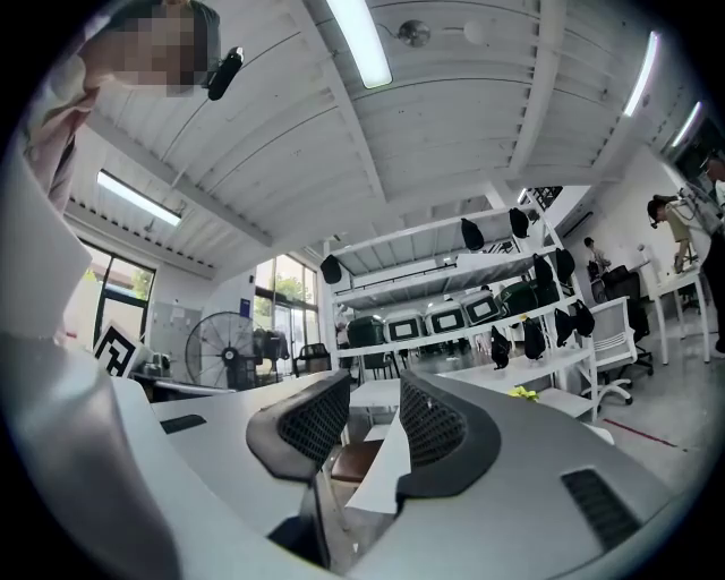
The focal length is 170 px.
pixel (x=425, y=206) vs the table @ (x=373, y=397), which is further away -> pixel (x=425, y=206)
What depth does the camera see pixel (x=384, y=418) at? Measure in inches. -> 61.5 in
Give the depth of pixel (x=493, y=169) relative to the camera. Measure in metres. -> 1.759 m
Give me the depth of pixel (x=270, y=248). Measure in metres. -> 2.645 m
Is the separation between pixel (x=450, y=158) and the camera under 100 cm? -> no
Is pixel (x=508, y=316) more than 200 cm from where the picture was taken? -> no
